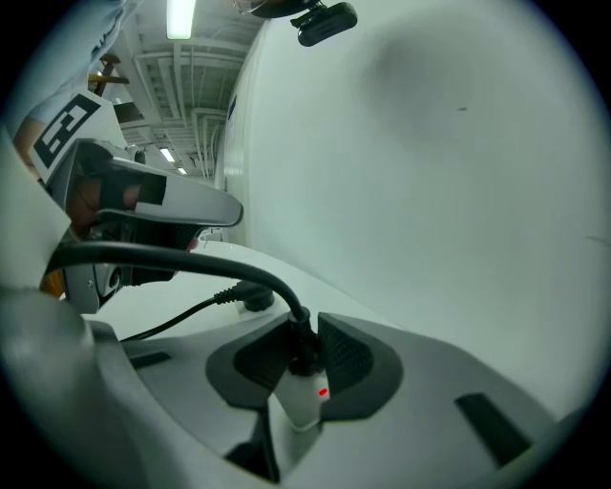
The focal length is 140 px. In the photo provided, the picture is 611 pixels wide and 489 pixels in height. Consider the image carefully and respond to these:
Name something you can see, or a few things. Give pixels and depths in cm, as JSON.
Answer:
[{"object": "black plug", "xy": [304, 353], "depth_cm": 8.9}]

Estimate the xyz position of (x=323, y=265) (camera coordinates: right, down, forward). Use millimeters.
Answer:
(31, 42, 268)

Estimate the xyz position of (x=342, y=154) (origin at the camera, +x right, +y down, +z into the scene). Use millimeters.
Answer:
(55, -137, 200)

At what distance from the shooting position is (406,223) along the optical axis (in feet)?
0.44

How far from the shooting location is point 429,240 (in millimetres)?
114

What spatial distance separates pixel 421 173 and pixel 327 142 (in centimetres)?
17.4

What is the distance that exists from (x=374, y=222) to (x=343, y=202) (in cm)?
6.3

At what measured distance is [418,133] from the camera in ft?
0.34

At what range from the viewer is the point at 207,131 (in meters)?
2.16

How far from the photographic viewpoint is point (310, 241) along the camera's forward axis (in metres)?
0.30

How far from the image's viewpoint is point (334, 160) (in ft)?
0.71

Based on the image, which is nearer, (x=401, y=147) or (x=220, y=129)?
(x=401, y=147)

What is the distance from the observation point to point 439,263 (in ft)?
0.35

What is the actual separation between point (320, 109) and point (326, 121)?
0.148 ft

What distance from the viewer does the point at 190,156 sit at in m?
2.75

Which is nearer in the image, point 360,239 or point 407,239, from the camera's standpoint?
point 407,239

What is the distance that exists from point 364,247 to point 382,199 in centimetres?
6.7

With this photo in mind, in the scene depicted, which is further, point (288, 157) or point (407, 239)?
point (288, 157)
